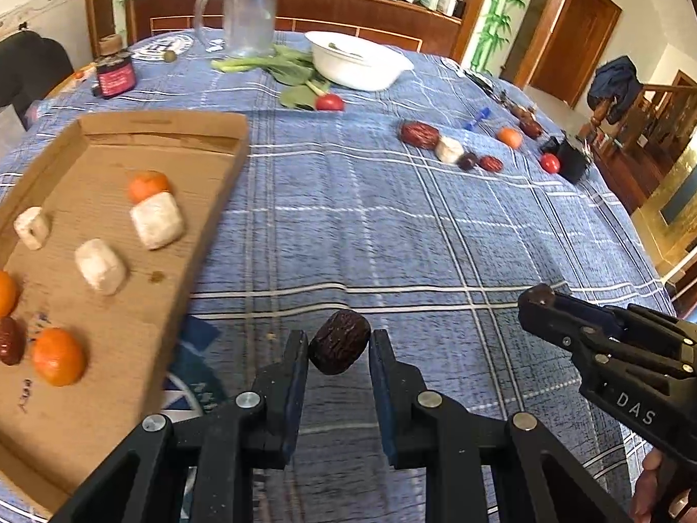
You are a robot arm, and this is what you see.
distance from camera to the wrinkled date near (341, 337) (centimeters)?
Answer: Around 11.8 centimeters.
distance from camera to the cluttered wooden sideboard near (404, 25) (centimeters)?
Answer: Around 76.1 centimeters.
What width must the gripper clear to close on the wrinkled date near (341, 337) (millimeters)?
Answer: Approximately 19 millimeters.
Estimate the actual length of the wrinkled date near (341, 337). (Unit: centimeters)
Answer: I'd say 2.7 centimeters.
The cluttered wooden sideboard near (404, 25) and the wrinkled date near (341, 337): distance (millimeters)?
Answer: roughly 998 millimeters
